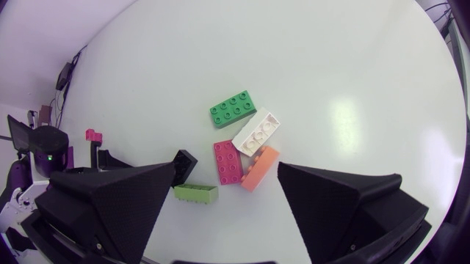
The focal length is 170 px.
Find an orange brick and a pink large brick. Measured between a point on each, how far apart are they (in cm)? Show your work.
Orange brick: pixel (265, 160), depth ≈ 20.3 cm
Pink large brick: pixel (228, 154), depth ≈ 23.2 cm
Offset across the image ≈ 4.7 cm
Depth offset = 23.2 - 20.3 = 2.9 cm
Distance = √(offset across the image² + depth offset²) = √(4.7² + 2.9²) = 5.5 cm
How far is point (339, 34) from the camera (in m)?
0.21
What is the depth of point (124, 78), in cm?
37.6
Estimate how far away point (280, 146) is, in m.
0.23
